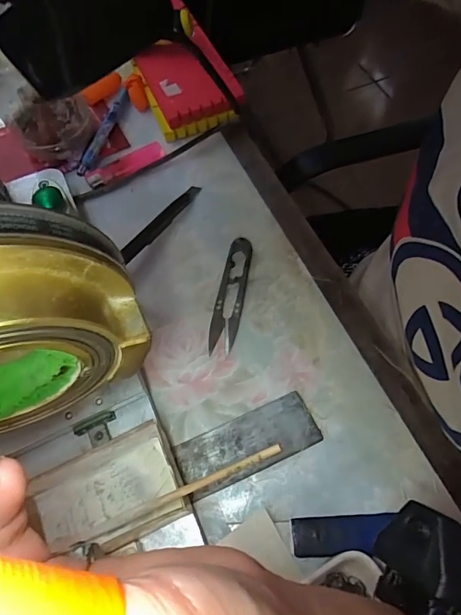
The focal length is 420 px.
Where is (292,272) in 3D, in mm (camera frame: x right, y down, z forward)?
(52, -29, 349)

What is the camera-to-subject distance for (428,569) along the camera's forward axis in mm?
166

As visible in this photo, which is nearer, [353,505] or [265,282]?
[353,505]

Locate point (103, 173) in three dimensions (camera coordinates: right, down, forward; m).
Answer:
(-0.119, -0.126, 0.388)

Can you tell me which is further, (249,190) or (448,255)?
(249,190)

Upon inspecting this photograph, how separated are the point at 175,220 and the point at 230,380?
0.154 m

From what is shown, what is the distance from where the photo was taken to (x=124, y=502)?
256mm

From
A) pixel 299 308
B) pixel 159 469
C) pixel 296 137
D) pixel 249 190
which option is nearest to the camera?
pixel 159 469

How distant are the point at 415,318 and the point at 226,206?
0.191 meters

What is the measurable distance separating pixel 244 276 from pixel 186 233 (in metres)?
0.071

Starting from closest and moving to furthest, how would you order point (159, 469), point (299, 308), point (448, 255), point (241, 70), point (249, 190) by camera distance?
point (448, 255), point (159, 469), point (299, 308), point (249, 190), point (241, 70)

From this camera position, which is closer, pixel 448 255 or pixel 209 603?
pixel 209 603

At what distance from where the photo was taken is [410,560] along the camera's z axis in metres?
0.171

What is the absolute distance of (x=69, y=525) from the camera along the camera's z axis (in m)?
0.254

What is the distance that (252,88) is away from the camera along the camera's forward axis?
1106 millimetres

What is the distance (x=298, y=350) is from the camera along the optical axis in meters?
0.320

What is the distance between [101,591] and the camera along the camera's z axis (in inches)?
2.96

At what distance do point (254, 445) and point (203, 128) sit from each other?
31.1cm

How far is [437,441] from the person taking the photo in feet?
0.947

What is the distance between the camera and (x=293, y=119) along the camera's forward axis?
48.29 inches

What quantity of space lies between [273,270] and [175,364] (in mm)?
114

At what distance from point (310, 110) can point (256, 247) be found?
1026 millimetres

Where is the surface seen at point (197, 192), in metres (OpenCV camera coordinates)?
(-0.031, -0.108, 0.389)
